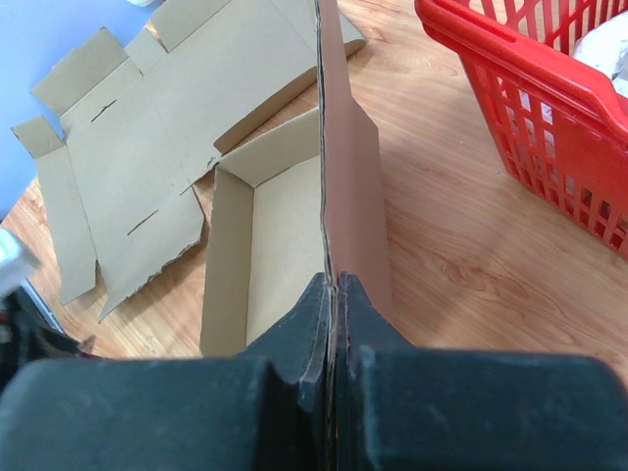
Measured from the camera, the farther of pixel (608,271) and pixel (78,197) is pixel (78,197).
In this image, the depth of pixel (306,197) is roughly 49 cm.
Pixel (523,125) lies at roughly 27 cm from the camera.
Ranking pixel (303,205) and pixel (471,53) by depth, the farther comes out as pixel (303,205).
